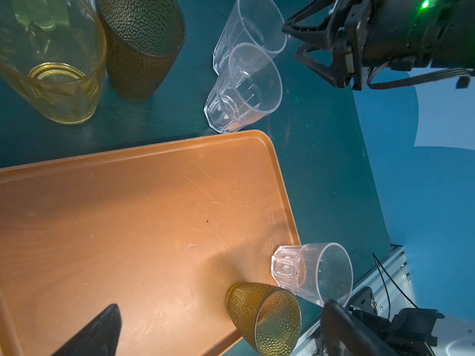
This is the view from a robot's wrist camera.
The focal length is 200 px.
Is the orange tray @ column 125, row 216 left or right of the robot hand? -> left
Looking down the gripper's axis, how far ahead of the tips is the orange tray @ column 125, row 216? Round it. Say it as you would aloud. -> fourteen centimetres
